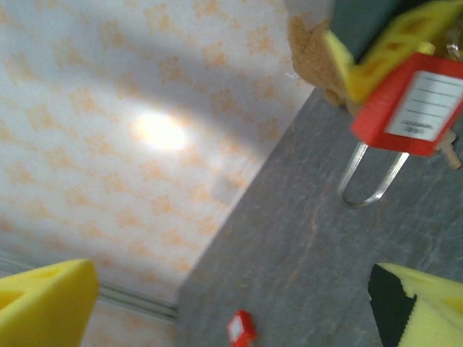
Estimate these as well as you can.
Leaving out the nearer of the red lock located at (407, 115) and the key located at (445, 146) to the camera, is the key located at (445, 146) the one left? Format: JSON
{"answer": "yes"}

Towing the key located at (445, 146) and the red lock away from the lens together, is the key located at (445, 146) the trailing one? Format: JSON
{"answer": "no"}

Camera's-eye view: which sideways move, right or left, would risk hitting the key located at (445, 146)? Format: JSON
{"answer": "right"}

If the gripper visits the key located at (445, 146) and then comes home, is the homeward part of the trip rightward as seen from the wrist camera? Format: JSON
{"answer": "no"}

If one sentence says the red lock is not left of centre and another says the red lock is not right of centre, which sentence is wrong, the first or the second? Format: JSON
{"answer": "the second"}

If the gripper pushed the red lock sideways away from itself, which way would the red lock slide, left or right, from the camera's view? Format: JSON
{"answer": "right"}

